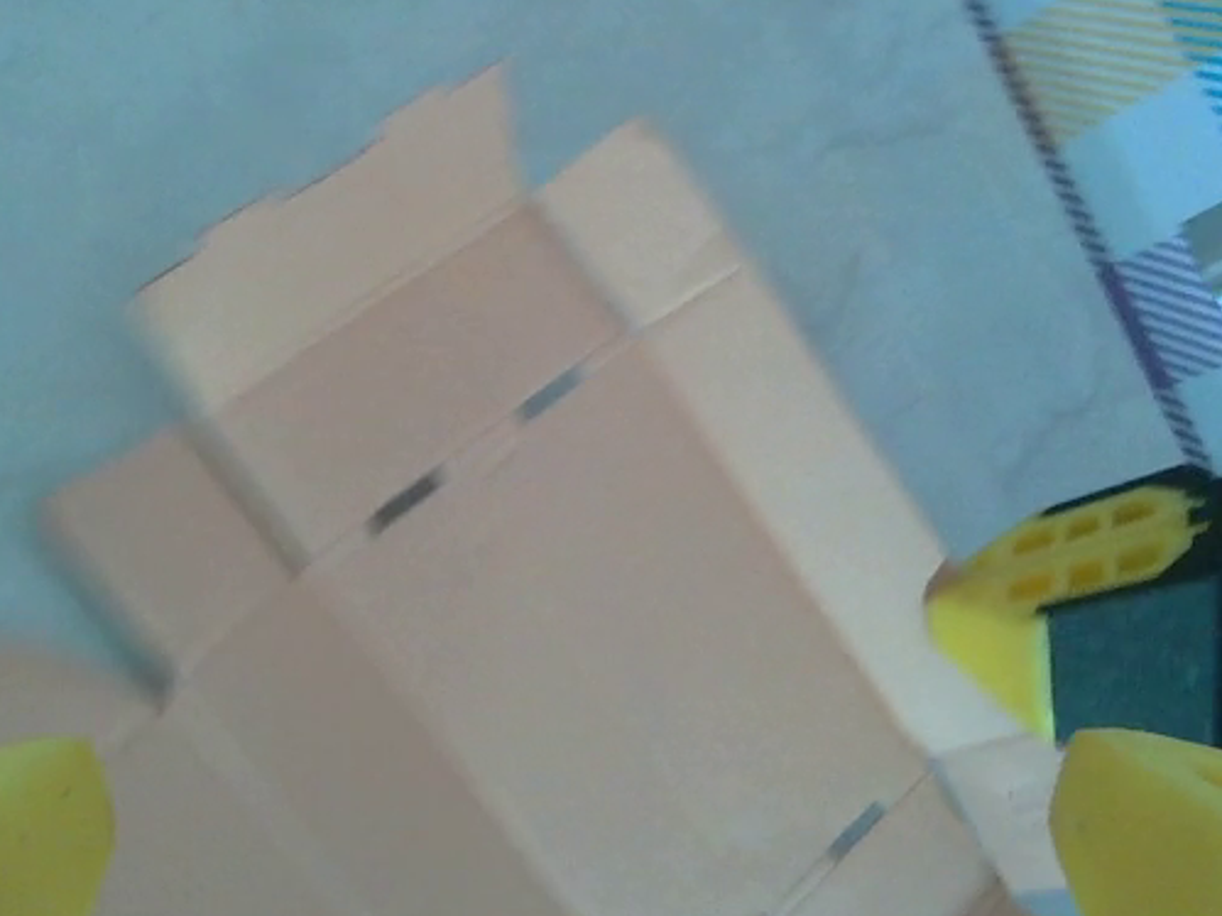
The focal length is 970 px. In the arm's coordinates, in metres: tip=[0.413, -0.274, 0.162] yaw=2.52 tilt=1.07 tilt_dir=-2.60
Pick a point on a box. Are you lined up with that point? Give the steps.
Box: at (522, 566)
Where the gripper would land, going straight down: (176, 858)
Offset right in the image ≈ 0.069 m
Offset up in the image ≈ 0.069 m
Image right, in the arm's axes = (cos(yaw), sin(yaw)) = (cos(2.52), sin(2.52)) = (-0.813, 0.582)
Image up, in the arm's axes = (-sin(yaw), cos(yaw)) = (-0.582, -0.813)
Move = offset right · image right + offset up · image up = 0.069 · (-0.813, 0.582) + 0.069 · (-0.582, -0.813) = (-0.096, -0.016) m
Goal = tip + move = (0.413, -0.274) + (-0.096, -0.016) = (0.317, -0.290) m
Length of the move = √((-0.096)² + (-0.016)²) = 0.097 m
Lined up (within 0.02 m)? 0.097 ≥ 0.02, so no
